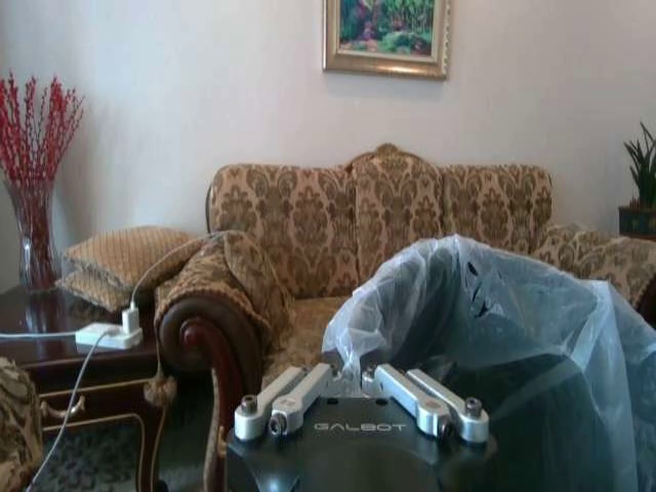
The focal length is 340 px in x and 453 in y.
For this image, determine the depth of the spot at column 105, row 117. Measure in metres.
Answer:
1.752
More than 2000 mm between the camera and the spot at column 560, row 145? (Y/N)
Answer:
Y.
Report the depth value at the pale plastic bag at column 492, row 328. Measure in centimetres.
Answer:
24.8
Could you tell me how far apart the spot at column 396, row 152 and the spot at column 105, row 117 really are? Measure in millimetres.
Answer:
1638
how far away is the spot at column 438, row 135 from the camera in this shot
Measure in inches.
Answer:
87.9
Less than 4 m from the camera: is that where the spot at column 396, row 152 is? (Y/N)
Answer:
Y.
